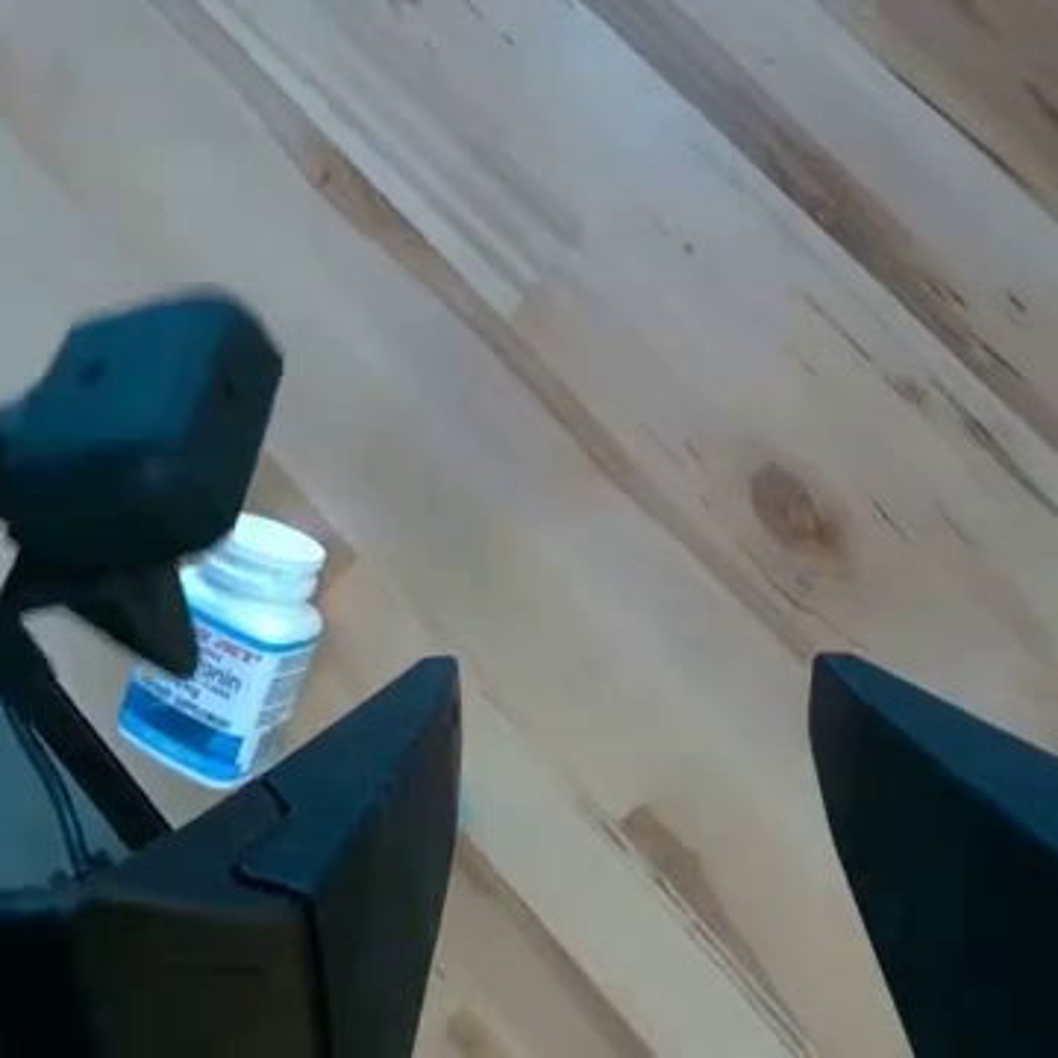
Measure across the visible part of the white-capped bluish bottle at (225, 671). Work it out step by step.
True size: about 8.8 cm
Opposite edges: (178, 772), (292, 530)
Apparent size = sqrt((292 - 178)^2 + (772 - 530)^2) = 268 px
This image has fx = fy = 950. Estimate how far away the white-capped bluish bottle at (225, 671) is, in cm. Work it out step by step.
Depth = focal length * true size / apparent size = 950 * 8.8 / 268 = 31.2 cm
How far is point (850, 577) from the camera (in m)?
0.286
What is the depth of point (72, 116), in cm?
35.4
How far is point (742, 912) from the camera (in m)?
0.301
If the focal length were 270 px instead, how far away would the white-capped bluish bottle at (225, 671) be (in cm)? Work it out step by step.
Depth = focal length * true size / apparent size = 270 * 8.8 / 268 = 8.9 cm
